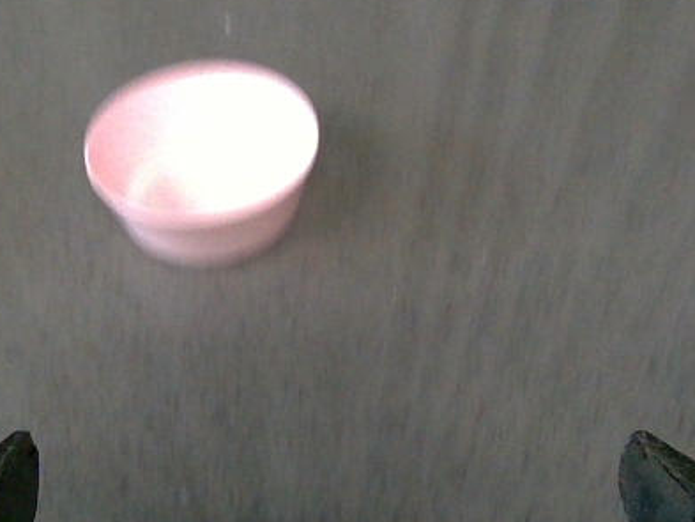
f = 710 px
Q1. Find the real distance, not the image one, between point [75, 351] and point [457, 273]. In centimetres, please. Leave out the unit.
A1. 18.9

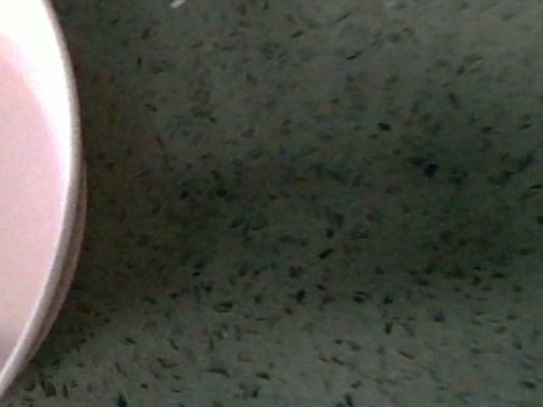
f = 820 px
Q2. Find the real distance, not the image one, between point [149, 136] and point [95, 403]. In centimetres, please. Leave out the unit.
A2. 5.1

